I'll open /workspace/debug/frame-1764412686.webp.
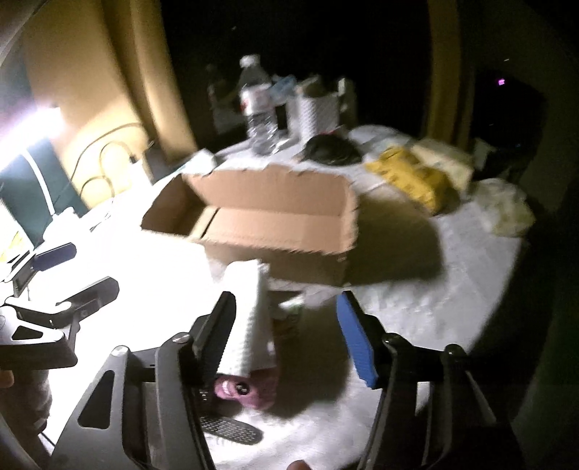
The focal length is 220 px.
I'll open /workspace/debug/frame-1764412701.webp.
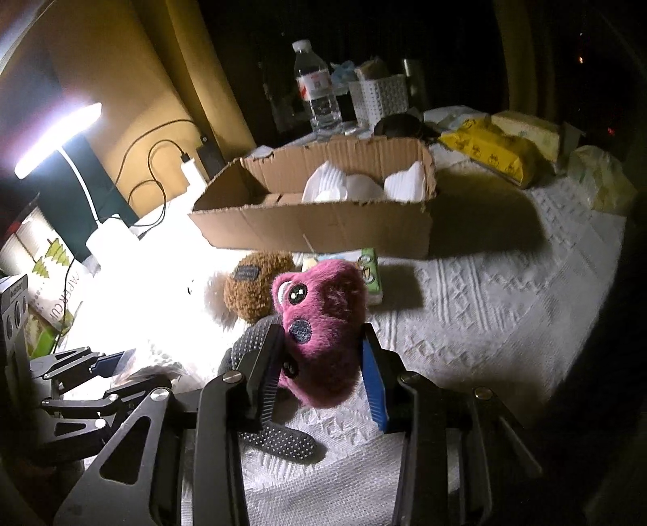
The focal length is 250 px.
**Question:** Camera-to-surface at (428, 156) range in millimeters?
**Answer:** 218 mm

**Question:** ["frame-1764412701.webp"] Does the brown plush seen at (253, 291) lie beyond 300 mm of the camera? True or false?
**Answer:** false

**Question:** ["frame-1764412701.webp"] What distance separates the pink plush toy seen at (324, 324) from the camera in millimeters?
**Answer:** 109 mm

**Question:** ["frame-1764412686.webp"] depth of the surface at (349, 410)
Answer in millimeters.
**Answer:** 152 mm

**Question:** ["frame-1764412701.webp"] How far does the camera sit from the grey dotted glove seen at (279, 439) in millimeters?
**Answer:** 134 mm

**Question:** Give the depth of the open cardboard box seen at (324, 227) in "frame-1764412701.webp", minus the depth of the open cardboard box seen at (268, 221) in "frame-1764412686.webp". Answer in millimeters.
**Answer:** -108 mm

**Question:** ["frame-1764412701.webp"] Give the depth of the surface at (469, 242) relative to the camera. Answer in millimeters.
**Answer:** 213 mm

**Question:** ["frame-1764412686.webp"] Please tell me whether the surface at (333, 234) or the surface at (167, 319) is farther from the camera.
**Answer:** the surface at (333, 234)

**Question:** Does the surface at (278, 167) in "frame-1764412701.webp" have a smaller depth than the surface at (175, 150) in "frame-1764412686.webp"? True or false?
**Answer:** true

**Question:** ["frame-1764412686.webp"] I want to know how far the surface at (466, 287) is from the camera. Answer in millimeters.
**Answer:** 214 mm

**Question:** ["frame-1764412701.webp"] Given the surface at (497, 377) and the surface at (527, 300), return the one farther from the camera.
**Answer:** the surface at (527, 300)

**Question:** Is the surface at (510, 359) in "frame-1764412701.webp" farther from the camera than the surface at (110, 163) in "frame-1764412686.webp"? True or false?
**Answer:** false

